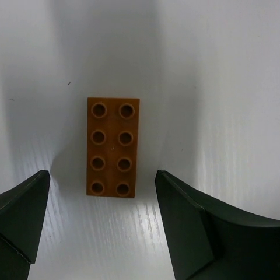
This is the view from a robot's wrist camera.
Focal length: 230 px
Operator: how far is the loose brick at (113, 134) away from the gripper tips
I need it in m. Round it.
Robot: 0.03
